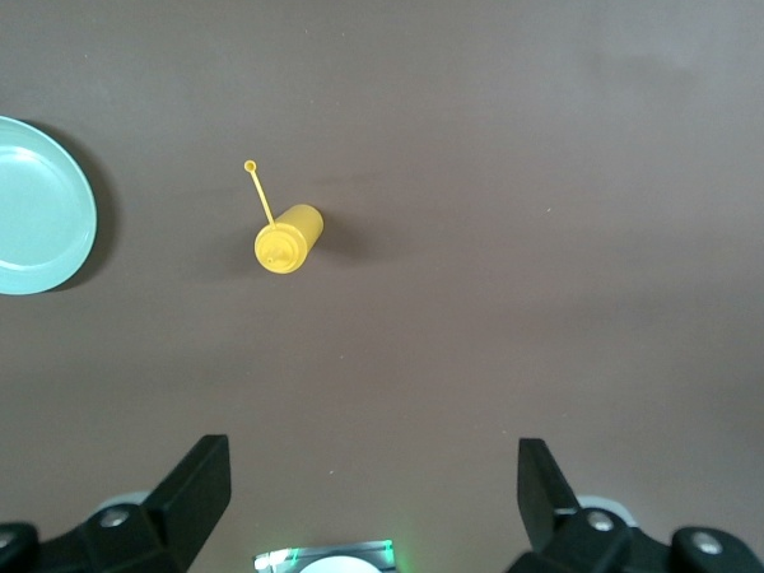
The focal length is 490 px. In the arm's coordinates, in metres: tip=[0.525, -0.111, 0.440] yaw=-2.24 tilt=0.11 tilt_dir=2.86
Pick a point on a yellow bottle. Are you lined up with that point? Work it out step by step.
Yellow bottle: at (289, 238)
Spot straight below the gripper: (382, 240)
Offset right in the picture ≈ -0.081 m
Offset up in the picture ≈ 0.028 m
Picture right, in the arm's axes = (cos(yaw), sin(yaw)) = (cos(-2.24), sin(-2.24)) = (-0.620, -0.784)
Picture up, in the arm's axes = (-sin(yaw), cos(yaw)) = (0.784, -0.620)
Move = offset right * picture right + offset up * picture up = -0.081 * (-0.620, -0.784) + 0.028 * (0.784, -0.620) = (0.072, 0.046) m
New position = tip + move = (0.525, -0.111) + (0.072, 0.046) = (0.597, -0.065) m
Length of the move = sqrt(0.072^2 + 0.046^2) = 0.085 m
Lined up (within 0.02 m)? 0.085 >= 0.02, so no
